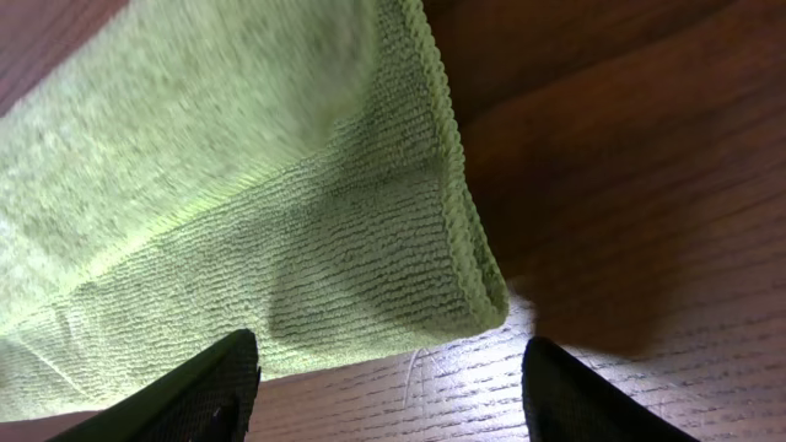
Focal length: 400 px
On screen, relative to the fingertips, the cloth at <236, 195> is higher.
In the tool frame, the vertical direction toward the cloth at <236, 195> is up.
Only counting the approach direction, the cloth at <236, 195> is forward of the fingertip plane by 4.0 cm.
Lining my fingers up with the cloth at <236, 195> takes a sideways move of 4.6 cm to the left.
